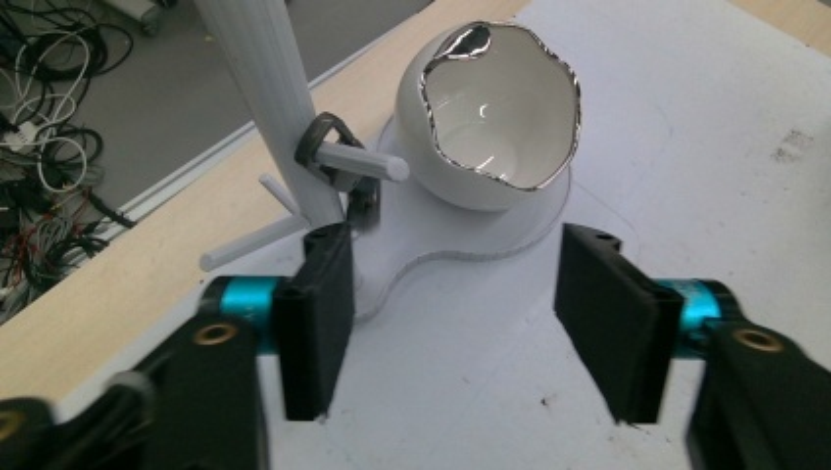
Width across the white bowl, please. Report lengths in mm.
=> The physical width of the white bowl comes out to 137 millimetres.
